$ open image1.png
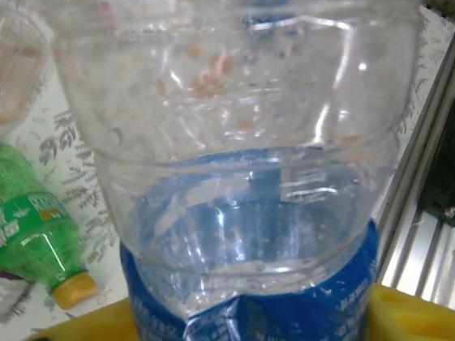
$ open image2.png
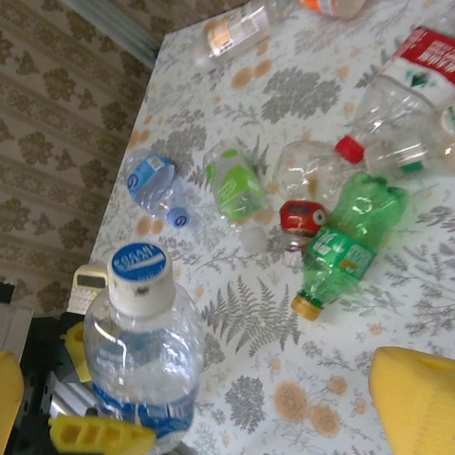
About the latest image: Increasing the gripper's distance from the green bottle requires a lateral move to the left.
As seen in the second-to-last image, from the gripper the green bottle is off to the left.
